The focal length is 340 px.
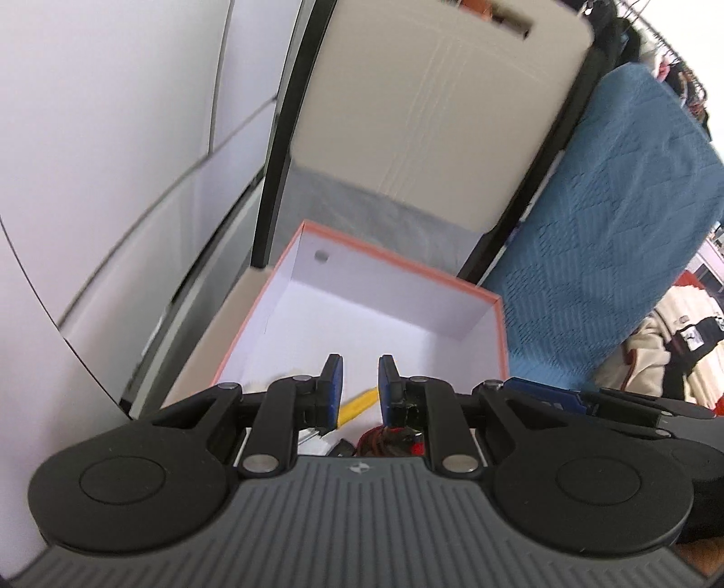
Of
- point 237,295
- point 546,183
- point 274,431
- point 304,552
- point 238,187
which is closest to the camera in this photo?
point 304,552

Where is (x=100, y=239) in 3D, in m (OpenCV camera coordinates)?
(-0.287, -0.053, 0.291)

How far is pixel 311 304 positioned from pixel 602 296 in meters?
0.511

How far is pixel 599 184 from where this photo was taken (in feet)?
1.266

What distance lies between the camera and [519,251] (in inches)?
18.49

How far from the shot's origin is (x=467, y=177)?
0.441 meters

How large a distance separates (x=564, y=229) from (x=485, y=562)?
505 millimetres

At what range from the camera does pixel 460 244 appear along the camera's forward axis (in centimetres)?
54.6

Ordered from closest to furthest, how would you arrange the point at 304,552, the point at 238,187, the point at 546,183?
the point at 304,552 < the point at 546,183 < the point at 238,187

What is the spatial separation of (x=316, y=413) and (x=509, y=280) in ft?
1.514

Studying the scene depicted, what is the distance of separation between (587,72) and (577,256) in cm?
28.4

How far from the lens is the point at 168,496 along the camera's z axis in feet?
0.148

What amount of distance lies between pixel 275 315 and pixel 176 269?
0.211 m

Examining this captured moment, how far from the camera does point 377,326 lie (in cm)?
54.6

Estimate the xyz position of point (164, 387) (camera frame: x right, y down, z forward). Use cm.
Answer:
(-36.7, 18.4, 53.5)

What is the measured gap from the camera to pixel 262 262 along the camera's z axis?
55.7 cm

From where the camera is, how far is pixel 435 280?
19.81 inches

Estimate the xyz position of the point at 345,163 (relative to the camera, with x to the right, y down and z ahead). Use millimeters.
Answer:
(-25, -172, 453)

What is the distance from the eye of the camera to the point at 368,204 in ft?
4.961

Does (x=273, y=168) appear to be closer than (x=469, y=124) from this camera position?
No

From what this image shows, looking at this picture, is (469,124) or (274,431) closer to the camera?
(274,431)

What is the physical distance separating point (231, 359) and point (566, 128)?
1.661 feet

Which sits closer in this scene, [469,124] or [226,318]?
[469,124]
